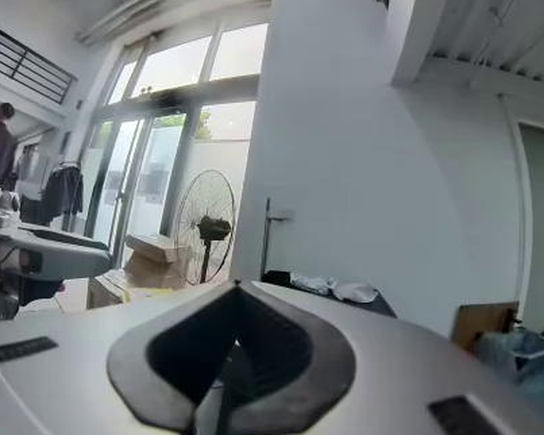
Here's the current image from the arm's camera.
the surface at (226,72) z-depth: 226.5 cm
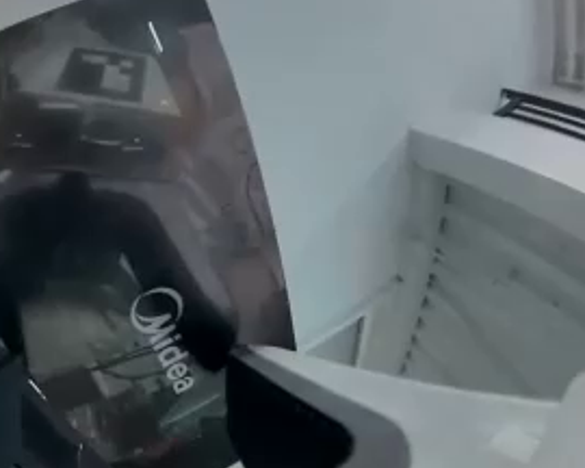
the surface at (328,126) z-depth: 152.8 cm
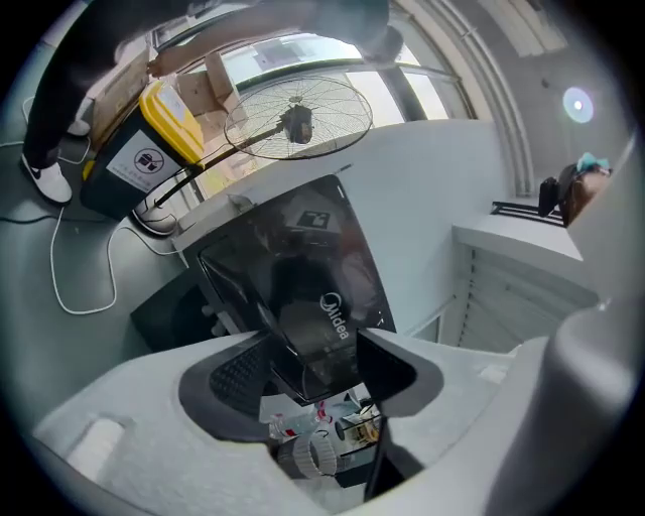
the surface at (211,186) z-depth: 119.7 cm
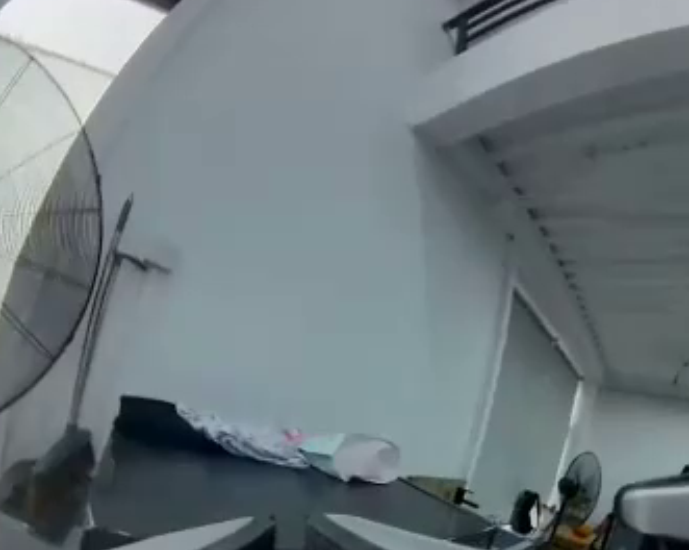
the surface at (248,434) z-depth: 46.8 cm
